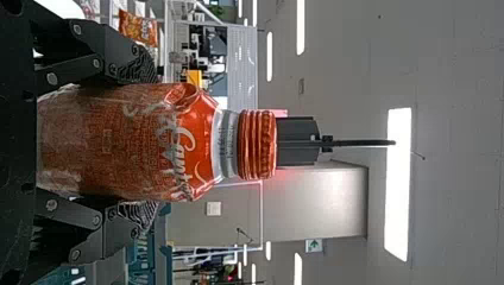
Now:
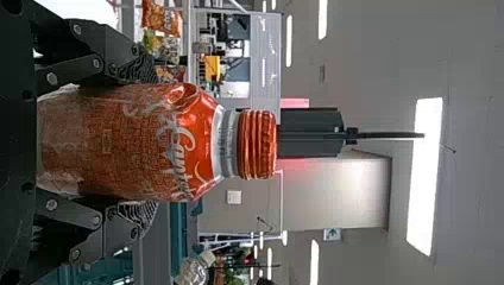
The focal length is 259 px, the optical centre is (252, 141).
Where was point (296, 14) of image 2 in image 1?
[276, 31]
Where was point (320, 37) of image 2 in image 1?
[298, 52]
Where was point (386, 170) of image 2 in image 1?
[363, 179]
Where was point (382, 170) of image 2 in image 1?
[359, 179]
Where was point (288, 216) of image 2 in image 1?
[268, 226]
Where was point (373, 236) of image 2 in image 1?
[353, 246]
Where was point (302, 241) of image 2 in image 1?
[285, 255]
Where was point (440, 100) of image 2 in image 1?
[409, 109]
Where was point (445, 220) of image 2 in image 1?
[418, 225]
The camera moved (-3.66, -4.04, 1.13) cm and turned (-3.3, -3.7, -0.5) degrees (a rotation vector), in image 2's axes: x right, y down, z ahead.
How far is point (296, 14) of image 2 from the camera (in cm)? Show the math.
In image 1: (276, 31)
Lens distortion: small
Corrected for the turn = (276, 31) rotated by (3.3, 3.7, 0.5) degrees = (295, 12)
Parallax in y = 12 - 14 = -2 px, too small to triangulate
Estimated depth ≈ 614.1 cm
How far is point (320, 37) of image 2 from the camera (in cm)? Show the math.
In image 1: (298, 52)
Lens distortion: small
Corrected for the turn = (298, 52) rotated by (3.3, 3.7, 0.5) degrees = (318, 34)
Parallax in y = 34 - 37 = -3 px, too small to triangulate
Estimated depth ≈ 456.9 cm
